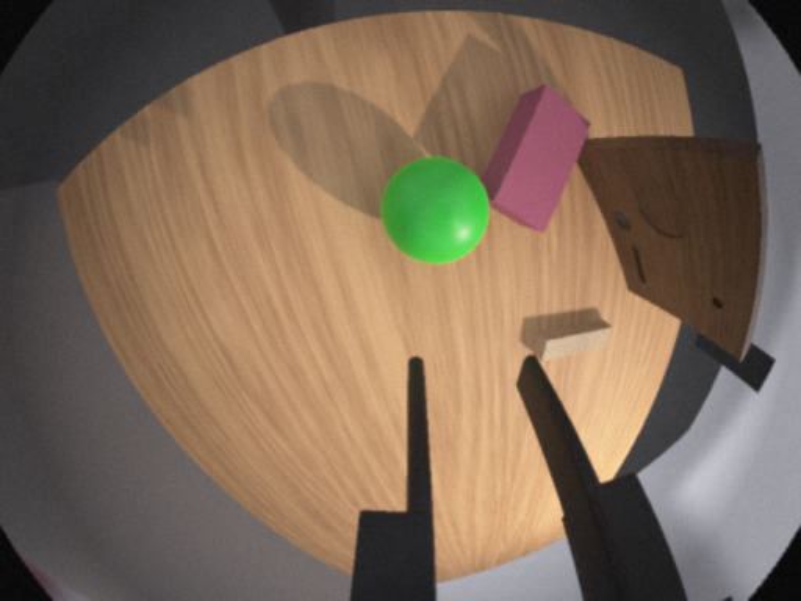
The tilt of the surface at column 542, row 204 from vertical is 90°.
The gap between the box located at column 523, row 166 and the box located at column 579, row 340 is 0.11 meters.
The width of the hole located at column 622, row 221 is 0.02 meters.
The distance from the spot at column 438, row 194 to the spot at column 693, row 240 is 0.19 meters.
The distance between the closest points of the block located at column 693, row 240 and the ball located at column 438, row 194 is 0.11 meters.
